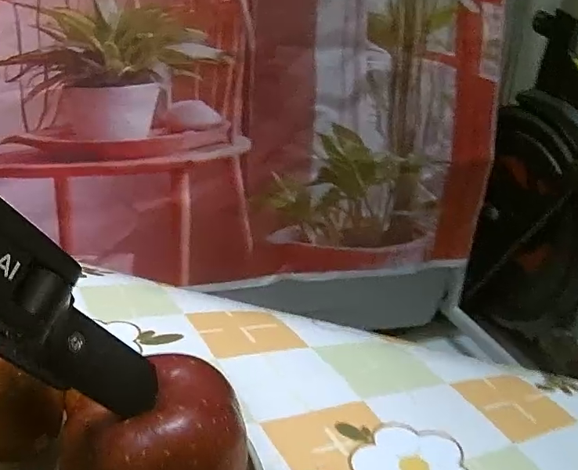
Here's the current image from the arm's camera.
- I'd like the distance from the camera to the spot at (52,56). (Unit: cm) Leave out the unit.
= 75.9
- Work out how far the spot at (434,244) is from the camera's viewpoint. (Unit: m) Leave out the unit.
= 1.151
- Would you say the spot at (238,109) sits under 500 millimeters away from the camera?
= Nope.
